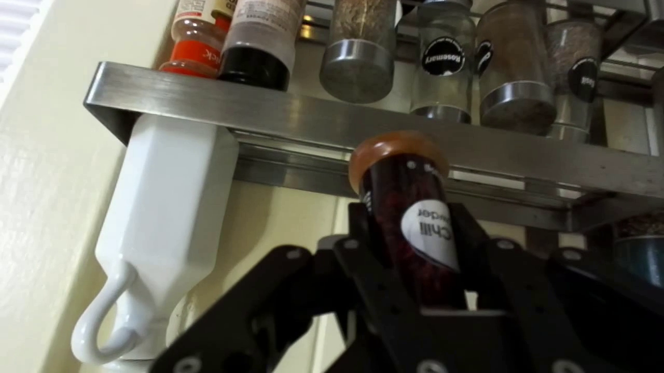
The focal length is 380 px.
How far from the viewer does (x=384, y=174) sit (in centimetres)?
15.6

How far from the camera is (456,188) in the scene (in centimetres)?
27.4

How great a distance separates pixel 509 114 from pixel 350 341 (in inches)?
7.60

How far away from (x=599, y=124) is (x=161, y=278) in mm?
343

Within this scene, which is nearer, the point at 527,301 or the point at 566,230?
the point at 527,301

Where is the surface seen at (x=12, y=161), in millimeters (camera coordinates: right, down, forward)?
(-199, -16, 235)

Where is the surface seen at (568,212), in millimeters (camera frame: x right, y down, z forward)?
(171, 18, 279)

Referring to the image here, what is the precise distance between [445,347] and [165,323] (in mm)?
173

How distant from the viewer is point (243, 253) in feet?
0.817

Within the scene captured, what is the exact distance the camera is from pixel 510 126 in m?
0.248

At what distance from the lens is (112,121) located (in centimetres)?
20.6

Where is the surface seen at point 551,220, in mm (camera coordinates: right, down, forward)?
(158, 24, 278)

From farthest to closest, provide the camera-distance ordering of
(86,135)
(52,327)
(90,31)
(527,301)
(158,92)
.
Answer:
1. (90,31)
2. (86,135)
3. (52,327)
4. (158,92)
5. (527,301)

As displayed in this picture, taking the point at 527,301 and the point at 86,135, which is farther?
the point at 86,135

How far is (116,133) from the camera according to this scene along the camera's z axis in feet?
0.715

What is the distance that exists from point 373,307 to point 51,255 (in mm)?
219

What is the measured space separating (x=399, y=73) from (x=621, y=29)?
153 mm

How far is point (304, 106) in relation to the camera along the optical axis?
0.195 meters

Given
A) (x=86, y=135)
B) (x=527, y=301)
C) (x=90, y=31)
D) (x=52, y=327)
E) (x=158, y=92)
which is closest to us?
(x=527, y=301)

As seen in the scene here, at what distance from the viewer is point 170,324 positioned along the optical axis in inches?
8.96

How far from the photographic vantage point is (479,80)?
0.263 m

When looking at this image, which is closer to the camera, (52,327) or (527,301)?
(527,301)

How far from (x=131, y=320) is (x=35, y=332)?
67mm
